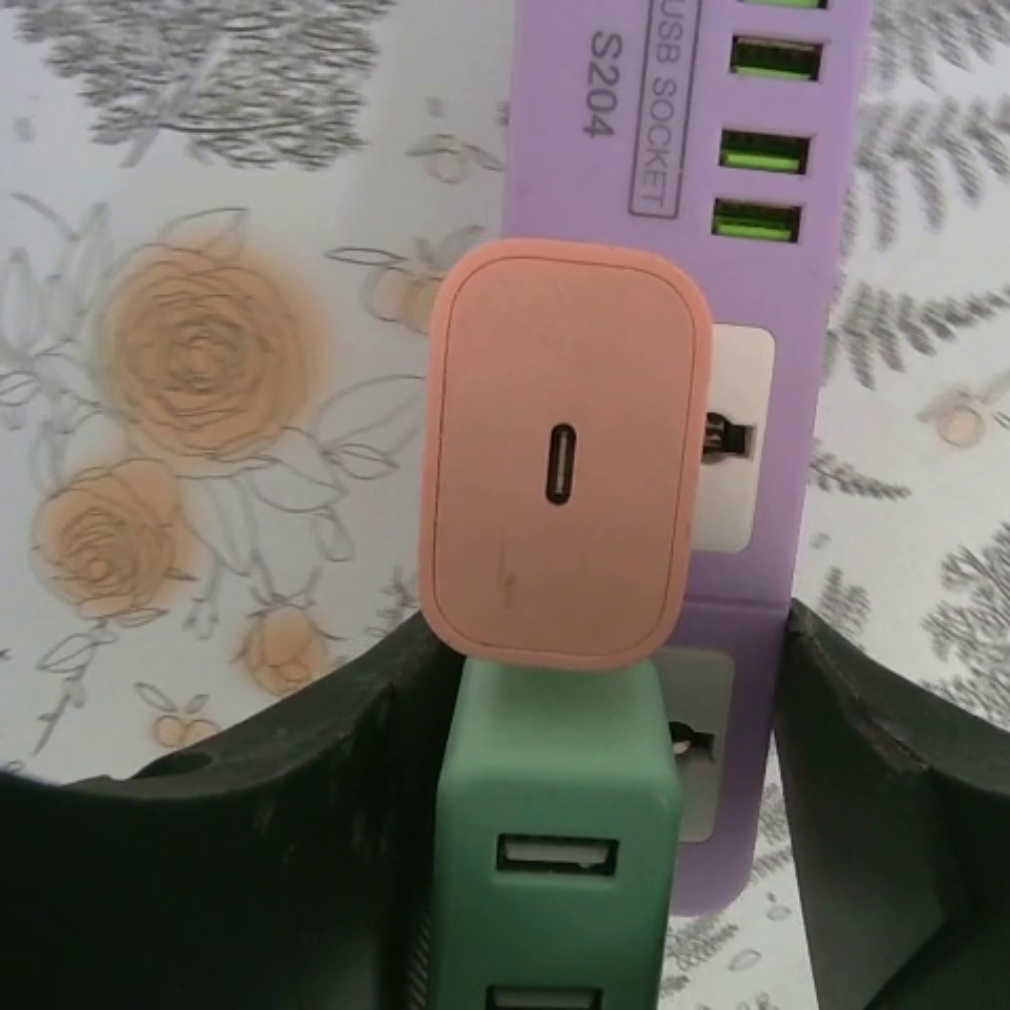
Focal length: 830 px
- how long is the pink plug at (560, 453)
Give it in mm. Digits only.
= 45
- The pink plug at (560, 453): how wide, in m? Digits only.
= 0.029
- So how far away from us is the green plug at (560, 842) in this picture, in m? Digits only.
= 0.089
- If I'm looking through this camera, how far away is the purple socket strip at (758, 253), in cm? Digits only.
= 11.8
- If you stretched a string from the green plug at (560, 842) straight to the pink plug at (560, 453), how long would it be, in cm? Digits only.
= 4.2
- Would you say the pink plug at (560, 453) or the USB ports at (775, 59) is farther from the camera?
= USB ports
